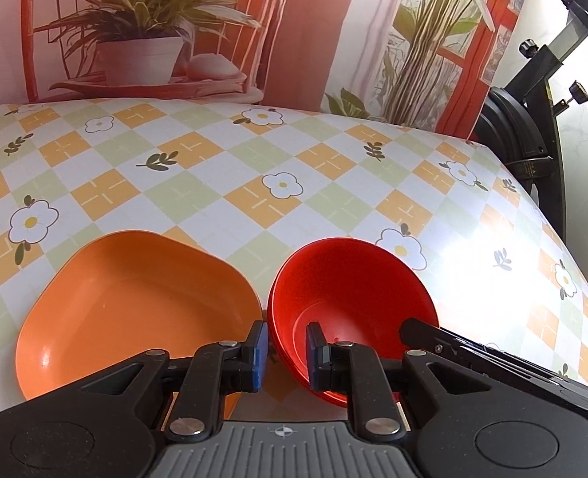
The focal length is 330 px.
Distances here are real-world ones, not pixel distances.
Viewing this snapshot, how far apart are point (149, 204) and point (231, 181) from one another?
0.286ft

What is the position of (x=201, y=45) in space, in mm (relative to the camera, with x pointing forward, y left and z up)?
(460, 147, 315)

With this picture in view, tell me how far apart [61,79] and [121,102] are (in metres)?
0.160

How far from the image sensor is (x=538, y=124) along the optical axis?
60.8 cm

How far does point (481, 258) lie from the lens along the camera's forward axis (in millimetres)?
347

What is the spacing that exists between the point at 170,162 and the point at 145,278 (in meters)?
0.158

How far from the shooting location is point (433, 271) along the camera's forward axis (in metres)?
0.317

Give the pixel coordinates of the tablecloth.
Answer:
[210, 189]

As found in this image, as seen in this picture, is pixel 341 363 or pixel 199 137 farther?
pixel 199 137

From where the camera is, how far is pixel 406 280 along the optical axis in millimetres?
219

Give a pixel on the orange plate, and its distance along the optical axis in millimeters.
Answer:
(131, 304), 213 millimeters

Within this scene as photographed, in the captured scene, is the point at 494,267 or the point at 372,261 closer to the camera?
the point at 372,261

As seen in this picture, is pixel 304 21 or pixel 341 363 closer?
pixel 341 363

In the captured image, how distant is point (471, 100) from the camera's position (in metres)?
0.633

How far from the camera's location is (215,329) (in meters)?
0.216

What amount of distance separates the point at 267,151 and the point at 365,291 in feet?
0.732

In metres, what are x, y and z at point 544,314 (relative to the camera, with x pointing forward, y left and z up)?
(0.315, -0.309, -0.089)

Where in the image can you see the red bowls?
(353, 300)

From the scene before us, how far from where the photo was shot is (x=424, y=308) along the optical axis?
8.19 inches

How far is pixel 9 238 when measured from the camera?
0.747 ft
